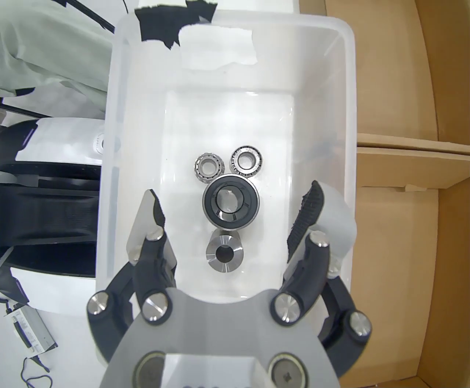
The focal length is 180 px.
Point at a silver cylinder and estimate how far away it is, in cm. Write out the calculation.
Pixel: (224, 252)
Edge pixels: (206, 249), (243, 253)
Size in the image = √((243 − 206)² + (253 − 249)²) = 37 px
True size ≈ 3.7 cm
Distance = focal length × true size ÷ size in the image = 180 × 3.7 ÷ 37 = 18.0 cm
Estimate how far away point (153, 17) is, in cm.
13.4
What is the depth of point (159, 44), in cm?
15.7
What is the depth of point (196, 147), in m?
0.226
